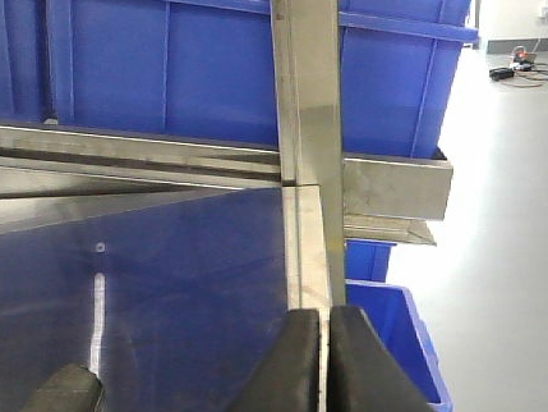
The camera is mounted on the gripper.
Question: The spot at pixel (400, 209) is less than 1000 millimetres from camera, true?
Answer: Yes

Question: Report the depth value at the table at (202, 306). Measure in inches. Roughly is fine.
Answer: About 18 inches.

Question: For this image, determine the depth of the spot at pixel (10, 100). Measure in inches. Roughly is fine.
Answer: Close to 30 inches.

